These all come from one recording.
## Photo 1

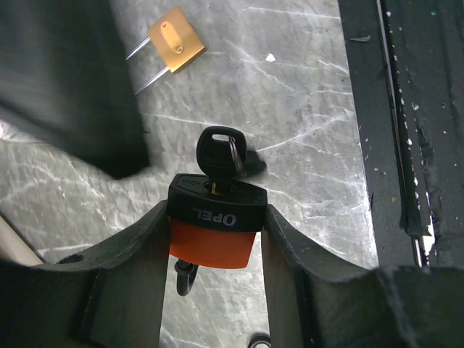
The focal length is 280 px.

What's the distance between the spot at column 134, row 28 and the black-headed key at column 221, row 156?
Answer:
The distance is about 10.9 inches.
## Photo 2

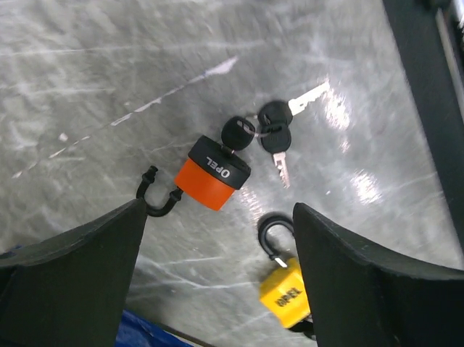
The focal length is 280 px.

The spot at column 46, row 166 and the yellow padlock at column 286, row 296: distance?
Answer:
Somewhere around 8.9 inches.
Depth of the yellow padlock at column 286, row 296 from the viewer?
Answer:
The camera is 8.9 inches from the yellow padlock at column 286, row 296.
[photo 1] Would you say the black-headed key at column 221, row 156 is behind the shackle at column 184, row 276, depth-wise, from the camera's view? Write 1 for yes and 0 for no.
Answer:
0
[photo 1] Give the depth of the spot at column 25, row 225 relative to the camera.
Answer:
The spot at column 25, row 225 sits about 15.1 inches away.
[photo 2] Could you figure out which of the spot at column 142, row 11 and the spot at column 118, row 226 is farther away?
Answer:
The spot at column 142, row 11, by depth.
